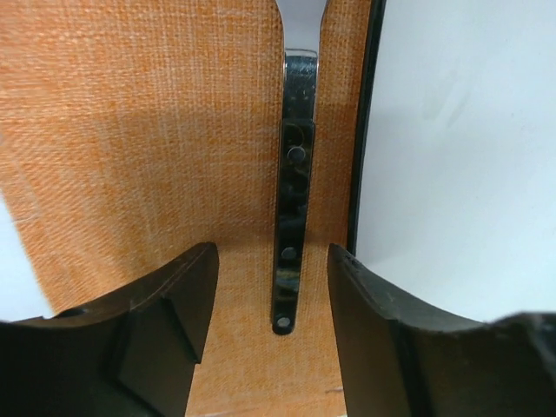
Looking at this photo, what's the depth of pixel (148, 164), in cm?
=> 12.1
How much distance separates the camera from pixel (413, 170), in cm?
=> 13.0
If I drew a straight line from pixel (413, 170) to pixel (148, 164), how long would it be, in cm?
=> 9.9
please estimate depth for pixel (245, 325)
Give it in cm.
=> 17.1
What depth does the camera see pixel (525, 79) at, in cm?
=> 11.6
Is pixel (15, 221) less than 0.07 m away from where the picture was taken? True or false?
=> false
